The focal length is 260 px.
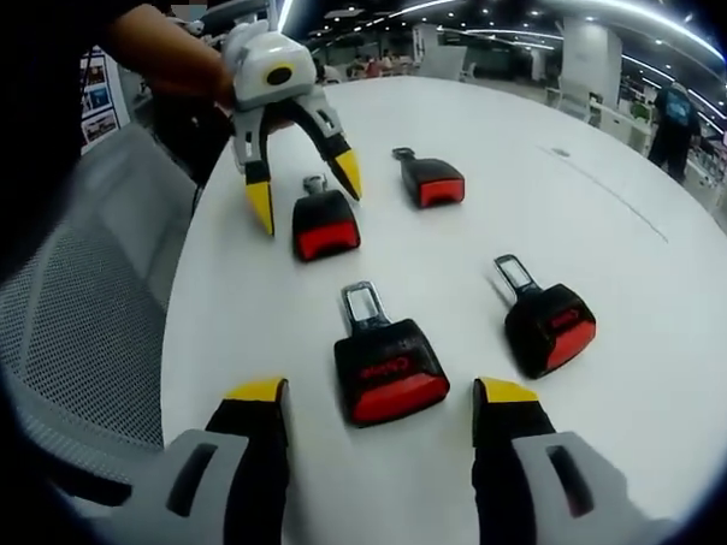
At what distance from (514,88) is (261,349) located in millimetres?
5470

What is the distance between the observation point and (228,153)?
52.3 cm

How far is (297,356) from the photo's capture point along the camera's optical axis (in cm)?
15.1

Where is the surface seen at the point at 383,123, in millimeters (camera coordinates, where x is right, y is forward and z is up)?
(41, 482, 322)

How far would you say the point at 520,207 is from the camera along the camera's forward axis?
232 mm

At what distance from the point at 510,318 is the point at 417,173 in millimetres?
166

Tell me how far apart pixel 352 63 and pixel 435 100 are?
5.472m

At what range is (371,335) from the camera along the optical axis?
0.128 m

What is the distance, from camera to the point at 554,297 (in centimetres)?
11.8

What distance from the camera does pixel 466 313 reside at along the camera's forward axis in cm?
15.7

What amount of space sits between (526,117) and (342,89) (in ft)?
2.935

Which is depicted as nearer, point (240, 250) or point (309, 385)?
point (309, 385)

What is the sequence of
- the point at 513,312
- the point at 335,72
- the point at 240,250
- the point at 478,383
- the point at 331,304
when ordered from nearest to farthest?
the point at 478,383 < the point at 513,312 < the point at 331,304 < the point at 240,250 < the point at 335,72

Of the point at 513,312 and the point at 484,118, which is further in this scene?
the point at 484,118

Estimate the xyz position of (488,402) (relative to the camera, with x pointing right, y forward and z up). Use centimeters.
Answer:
(4.6, 7.8, -4.9)

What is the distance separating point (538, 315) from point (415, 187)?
0.162m

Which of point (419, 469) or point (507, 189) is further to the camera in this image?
point (507, 189)

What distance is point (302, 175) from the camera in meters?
0.338

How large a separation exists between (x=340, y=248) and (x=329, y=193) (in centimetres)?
6.3

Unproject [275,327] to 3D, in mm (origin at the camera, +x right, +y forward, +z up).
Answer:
(-62, 168, -38)

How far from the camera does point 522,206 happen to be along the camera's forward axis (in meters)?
0.233

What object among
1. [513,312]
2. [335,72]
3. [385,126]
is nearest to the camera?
[513,312]

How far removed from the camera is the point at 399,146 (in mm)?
372
